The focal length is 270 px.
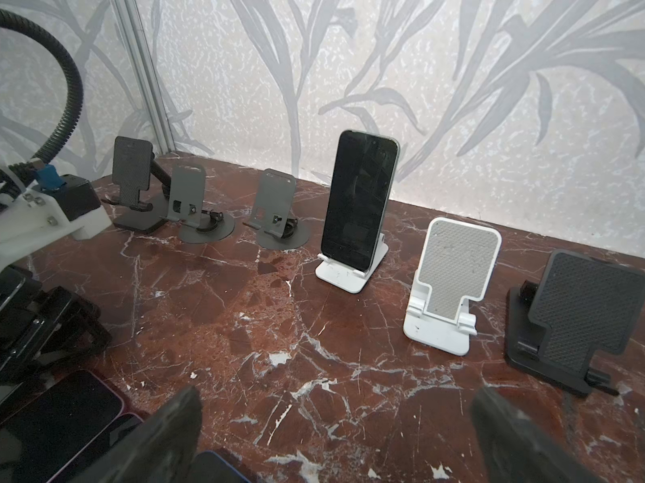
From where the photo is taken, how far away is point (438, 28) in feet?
1.36

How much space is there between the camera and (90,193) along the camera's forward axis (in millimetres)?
253

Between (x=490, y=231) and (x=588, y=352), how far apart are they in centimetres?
12.4

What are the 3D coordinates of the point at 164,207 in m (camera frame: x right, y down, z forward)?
(-0.268, -0.055, 0.478)

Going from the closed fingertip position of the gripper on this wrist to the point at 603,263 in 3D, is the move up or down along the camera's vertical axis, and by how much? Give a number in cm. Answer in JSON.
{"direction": "up", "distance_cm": 3.4}

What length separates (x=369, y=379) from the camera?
0.831ft

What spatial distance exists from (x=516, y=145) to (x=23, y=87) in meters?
0.88

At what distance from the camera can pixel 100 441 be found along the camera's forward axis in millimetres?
210

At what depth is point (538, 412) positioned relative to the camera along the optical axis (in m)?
0.23

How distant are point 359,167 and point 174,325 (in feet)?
0.84

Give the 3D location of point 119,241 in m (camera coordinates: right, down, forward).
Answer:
(-0.298, 0.000, 0.416)

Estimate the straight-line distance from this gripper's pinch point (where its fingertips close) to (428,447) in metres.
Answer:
0.17

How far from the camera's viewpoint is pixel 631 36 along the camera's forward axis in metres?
0.33

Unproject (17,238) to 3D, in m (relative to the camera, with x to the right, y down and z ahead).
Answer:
(-0.231, -0.002, 0.216)

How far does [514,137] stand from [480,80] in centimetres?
10.3

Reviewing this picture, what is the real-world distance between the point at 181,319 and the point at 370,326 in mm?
209

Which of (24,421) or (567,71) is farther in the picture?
(567,71)

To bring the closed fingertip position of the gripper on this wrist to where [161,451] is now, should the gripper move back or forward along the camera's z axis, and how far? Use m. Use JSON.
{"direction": "back", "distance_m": 0.018}

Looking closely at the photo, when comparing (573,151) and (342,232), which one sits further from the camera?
(573,151)

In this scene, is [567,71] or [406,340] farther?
[567,71]

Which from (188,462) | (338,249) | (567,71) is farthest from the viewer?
(567,71)

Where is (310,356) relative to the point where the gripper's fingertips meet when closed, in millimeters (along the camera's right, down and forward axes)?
(-17, 56, 176)

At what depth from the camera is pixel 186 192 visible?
0.40 metres

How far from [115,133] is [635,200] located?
1027 millimetres

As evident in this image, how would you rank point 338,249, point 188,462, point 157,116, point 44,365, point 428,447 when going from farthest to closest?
point 157,116
point 338,249
point 44,365
point 428,447
point 188,462

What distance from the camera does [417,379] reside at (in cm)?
25.3

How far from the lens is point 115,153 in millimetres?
427
